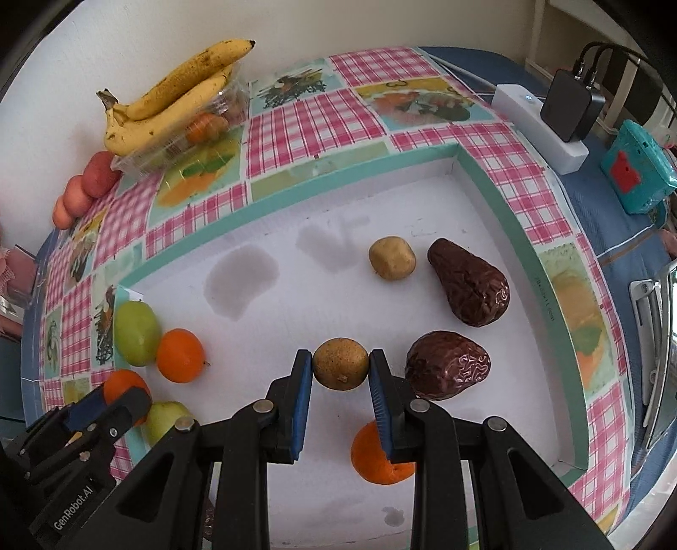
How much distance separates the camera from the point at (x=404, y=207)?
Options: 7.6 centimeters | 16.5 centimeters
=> 16.5 centimeters
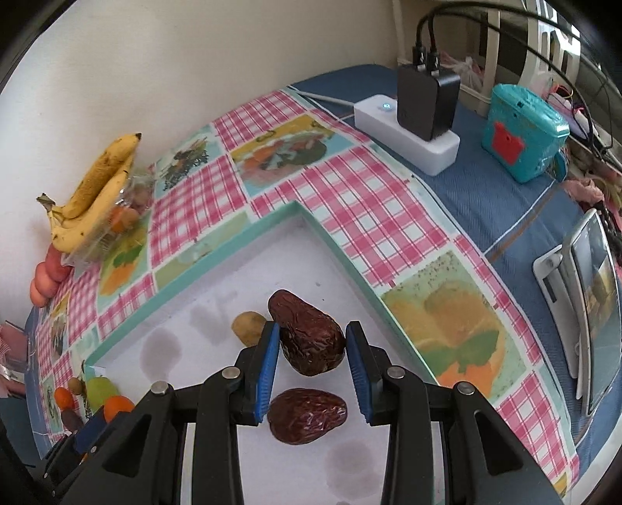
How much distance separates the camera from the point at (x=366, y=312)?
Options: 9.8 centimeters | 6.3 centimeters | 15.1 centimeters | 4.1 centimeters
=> 15.1 centimeters
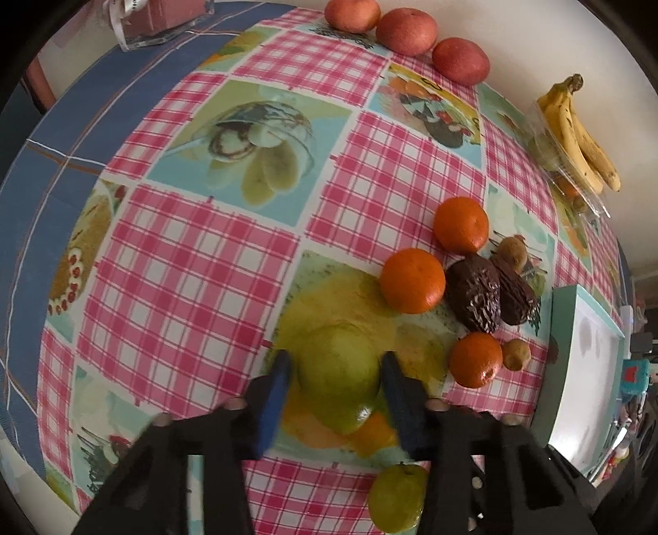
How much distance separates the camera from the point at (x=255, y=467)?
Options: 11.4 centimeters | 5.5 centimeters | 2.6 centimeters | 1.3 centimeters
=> 11.4 centimeters
